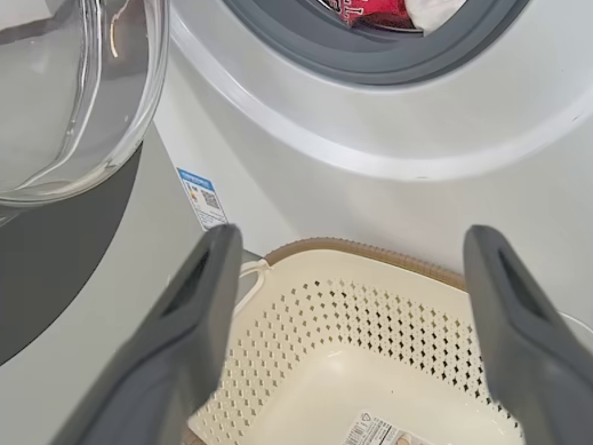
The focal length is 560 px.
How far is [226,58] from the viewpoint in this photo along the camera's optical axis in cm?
50.0

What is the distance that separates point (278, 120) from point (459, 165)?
0.181 metres

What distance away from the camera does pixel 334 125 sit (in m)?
0.470

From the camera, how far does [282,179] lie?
0.546 metres

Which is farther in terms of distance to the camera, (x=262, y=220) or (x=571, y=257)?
(x=262, y=220)

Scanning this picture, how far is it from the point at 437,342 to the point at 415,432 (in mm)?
78

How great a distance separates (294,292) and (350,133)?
17.1 centimetres

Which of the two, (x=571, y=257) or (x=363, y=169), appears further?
(x=363, y=169)

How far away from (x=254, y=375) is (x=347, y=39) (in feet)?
1.042

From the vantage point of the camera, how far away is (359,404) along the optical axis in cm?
53.8

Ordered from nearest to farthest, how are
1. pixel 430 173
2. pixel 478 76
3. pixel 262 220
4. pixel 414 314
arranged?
pixel 478 76 < pixel 430 173 < pixel 414 314 < pixel 262 220

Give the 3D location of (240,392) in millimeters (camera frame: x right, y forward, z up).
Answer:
(-49, 529, -152)

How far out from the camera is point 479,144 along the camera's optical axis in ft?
1.237

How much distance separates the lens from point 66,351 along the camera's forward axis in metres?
0.688

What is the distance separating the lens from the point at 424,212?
0.445 metres

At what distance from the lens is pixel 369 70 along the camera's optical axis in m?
0.404

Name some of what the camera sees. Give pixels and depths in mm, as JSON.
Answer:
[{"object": "basket", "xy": [313, 324], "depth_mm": 574}]

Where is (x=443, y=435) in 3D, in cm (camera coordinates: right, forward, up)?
(12.7, 49.4, -18.1)
